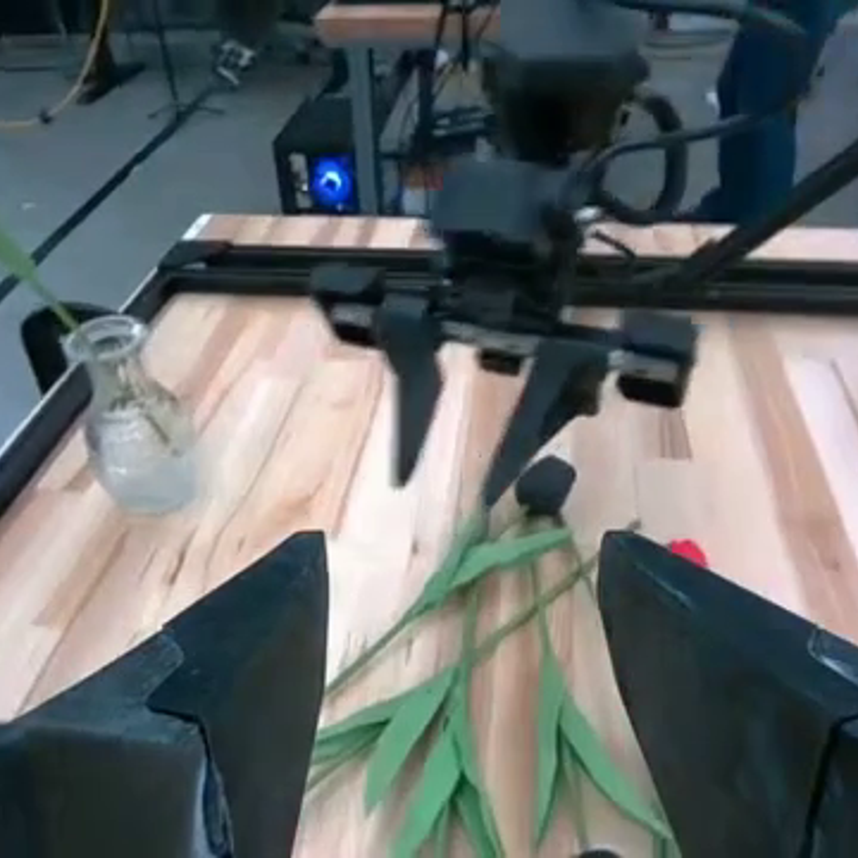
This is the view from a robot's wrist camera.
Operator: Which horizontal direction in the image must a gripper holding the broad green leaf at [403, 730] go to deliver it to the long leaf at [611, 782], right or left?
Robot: right
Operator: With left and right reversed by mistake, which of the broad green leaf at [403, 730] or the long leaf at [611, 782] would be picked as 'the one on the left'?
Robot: the long leaf
